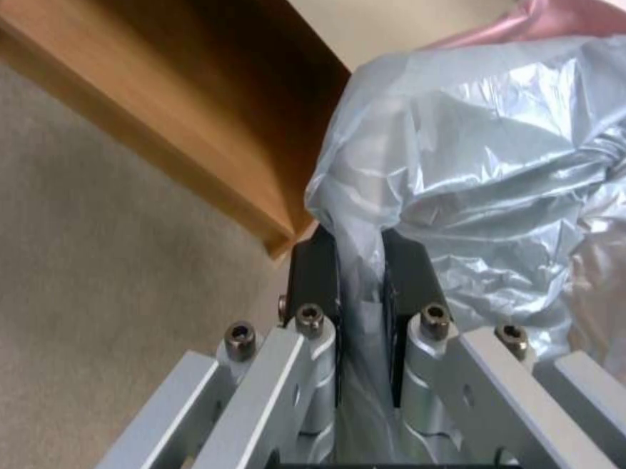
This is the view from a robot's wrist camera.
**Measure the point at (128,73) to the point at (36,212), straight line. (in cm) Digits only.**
14.9

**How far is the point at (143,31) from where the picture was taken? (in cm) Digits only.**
43.6

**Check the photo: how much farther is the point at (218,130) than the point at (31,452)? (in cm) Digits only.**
17.0

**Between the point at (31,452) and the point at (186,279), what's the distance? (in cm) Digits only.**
19.7

